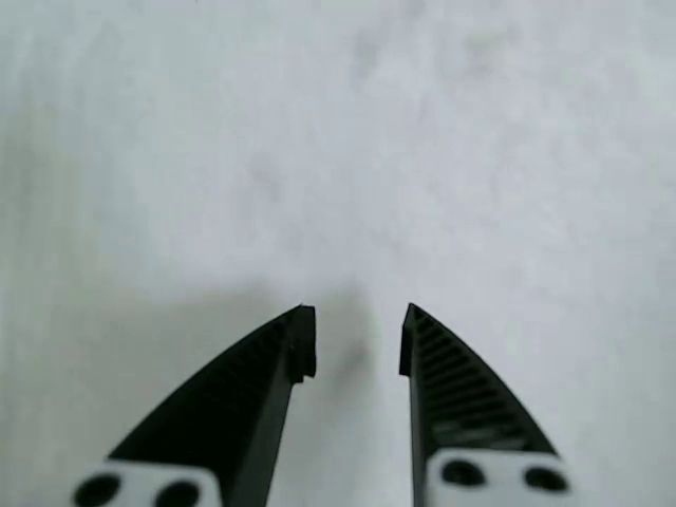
### Give the 3D distance separating the spot at (187,416) and the spot at (400,150). Answer in a sentence.
The distance of the spot at (187,416) from the spot at (400,150) is about 99mm.

### Which object, the spot at (187,416) or the spot at (101,149), has more distance to the camera? Answer in a sentence.
In this photo, of the spot at (187,416) and the spot at (101,149), the more distant one is the spot at (101,149).

### Let me know the depth of the spot at (589,269). Answer in a sentence.
Relative to the camera, the spot at (589,269) sits at a depth of 144mm.

### What distance is the spot at (200,198) from the camera at? Answer in a sentence.
The camera's distance to the spot at (200,198) comes out to 148mm.

### Not the pixel distance, the real one: how far is the spot at (101,149) from the spot at (148,176)? Answer in a sentence.
The spot at (101,149) and the spot at (148,176) are 18mm apart.

### What's the range from the camera to the spot at (148,176)? Answer in a sentence.
The camera is separated from the spot at (148,176) by 149mm.

### Give me the range from the camera to the spot at (125,87). Answer in a sentence.
Seen from the camera, the spot at (125,87) lies at a depth of 154mm.

